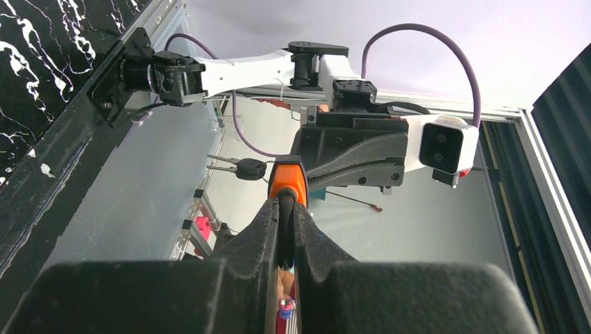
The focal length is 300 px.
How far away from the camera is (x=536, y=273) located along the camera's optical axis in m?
2.40

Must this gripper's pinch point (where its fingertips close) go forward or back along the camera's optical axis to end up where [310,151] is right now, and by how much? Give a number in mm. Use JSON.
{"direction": "forward", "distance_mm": 123}

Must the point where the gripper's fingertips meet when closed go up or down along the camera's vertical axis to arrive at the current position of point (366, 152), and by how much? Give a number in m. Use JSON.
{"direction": "up", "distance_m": 0.033}

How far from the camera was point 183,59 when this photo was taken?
51.3 cm

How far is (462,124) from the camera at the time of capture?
0.27 meters

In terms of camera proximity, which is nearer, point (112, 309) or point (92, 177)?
point (112, 309)

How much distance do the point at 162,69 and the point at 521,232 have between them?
10.537 feet

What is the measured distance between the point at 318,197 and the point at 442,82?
2.27 metres

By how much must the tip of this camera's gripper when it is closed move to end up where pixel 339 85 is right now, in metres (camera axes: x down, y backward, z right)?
(-0.137, -0.276, 0.073)

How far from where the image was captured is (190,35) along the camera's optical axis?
2.608 ft

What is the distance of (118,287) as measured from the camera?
31 mm

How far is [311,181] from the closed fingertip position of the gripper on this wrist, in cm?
9.2

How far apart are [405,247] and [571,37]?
2.46 metres

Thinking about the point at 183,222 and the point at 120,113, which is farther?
the point at 183,222

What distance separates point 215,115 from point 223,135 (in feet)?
0.39

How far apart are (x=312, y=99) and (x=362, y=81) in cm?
36.1

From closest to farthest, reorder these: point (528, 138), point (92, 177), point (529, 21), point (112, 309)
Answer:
point (112, 309)
point (92, 177)
point (529, 21)
point (528, 138)

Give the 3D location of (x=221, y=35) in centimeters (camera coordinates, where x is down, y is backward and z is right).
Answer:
(-35.2, -78.7, -17.8)

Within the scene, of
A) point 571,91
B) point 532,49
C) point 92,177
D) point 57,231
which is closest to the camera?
point 57,231

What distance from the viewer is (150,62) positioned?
0.52m

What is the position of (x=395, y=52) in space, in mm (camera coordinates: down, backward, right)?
(-298, -760, 267)

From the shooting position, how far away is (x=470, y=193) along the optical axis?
3.12 m

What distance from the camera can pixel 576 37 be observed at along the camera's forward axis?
0.67m

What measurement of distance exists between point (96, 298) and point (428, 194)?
11.247ft

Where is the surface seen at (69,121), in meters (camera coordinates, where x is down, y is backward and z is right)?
(-0.072, -0.443, -0.328)

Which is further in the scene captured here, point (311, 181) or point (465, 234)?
point (465, 234)

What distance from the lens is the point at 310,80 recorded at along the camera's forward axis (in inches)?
24.78
